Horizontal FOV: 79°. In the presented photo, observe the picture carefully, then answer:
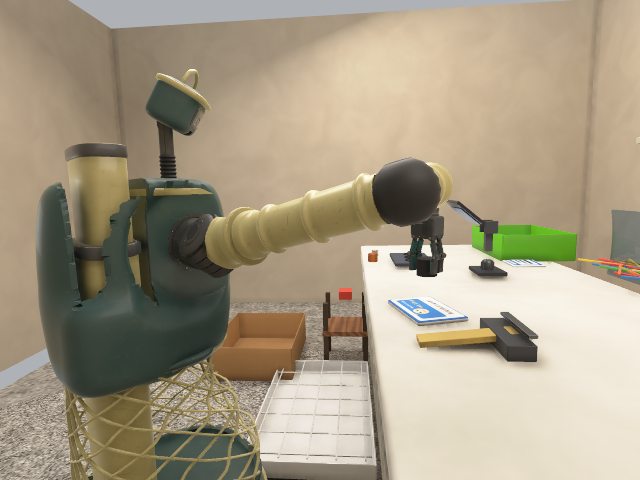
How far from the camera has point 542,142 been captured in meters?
3.405

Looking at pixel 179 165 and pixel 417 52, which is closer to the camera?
pixel 417 52

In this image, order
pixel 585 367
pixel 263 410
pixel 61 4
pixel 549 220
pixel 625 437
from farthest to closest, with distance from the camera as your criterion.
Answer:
pixel 549 220 → pixel 61 4 → pixel 263 410 → pixel 585 367 → pixel 625 437

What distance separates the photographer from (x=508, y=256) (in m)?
1.856

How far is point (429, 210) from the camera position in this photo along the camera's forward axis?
625 millimetres

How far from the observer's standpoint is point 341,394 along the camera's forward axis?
2.044 m

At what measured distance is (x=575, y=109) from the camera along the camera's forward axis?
3.348m

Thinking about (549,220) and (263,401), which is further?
(549,220)

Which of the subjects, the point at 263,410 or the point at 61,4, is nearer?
the point at 263,410

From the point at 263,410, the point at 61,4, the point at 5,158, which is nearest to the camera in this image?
the point at 263,410

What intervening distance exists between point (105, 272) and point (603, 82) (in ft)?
12.672

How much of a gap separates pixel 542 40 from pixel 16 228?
4.271 metres

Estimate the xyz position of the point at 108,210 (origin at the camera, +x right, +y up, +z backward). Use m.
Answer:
(-0.486, 0.068, -0.893)

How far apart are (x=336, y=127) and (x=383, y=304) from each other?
2614 mm

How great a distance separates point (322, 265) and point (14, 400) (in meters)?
2.407

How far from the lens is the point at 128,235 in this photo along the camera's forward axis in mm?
930

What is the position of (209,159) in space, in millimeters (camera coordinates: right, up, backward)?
(-1043, 760, -3671)

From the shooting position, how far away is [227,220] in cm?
83.5

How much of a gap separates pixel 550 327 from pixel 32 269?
10.074ft

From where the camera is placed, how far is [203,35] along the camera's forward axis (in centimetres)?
352.7

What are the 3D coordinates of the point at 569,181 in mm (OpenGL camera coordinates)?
(2200, 516, -3429)

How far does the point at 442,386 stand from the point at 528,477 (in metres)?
0.232

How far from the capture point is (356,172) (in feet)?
11.721
